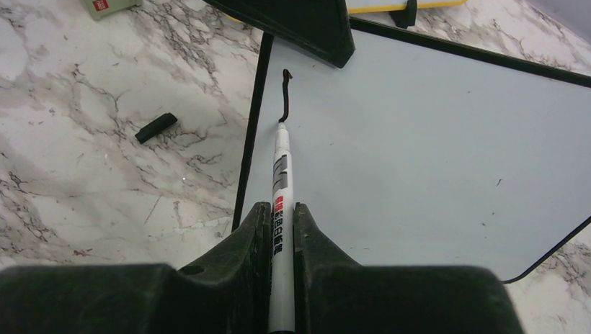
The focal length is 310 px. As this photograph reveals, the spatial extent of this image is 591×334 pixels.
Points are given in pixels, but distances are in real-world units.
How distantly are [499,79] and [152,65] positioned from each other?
0.313 m

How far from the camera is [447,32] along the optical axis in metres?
0.444

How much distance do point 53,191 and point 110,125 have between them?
7.7cm

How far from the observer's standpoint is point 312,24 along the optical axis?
0.500ft

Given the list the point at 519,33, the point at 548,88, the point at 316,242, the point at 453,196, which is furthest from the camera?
the point at 519,33

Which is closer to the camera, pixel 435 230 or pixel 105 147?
pixel 435 230

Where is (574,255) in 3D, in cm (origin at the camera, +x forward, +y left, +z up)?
(39.0, -35.3, -11.2)

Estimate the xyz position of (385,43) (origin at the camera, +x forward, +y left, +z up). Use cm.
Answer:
(16.7, -4.8, 6.6)

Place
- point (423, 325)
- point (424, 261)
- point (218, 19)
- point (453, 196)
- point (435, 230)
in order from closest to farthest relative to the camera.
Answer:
point (423, 325) → point (453, 196) → point (435, 230) → point (424, 261) → point (218, 19)

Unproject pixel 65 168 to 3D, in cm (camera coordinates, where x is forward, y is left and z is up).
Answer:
(28.2, 21.1, -0.2)

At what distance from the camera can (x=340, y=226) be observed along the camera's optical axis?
0.858 ft

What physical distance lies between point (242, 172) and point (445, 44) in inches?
5.82

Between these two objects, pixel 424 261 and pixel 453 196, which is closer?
pixel 453 196

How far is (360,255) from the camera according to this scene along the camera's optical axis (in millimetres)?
286

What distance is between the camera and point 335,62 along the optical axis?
167 millimetres

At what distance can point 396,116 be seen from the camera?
0.642 ft

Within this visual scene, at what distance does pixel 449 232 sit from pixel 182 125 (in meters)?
0.272

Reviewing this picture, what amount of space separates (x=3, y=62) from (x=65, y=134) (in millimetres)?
93

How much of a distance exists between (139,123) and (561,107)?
34.3 cm

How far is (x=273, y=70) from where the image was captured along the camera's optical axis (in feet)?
0.575

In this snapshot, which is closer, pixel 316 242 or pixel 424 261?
pixel 316 242

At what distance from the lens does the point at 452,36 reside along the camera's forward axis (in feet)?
1.458

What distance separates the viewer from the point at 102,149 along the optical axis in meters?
0.294
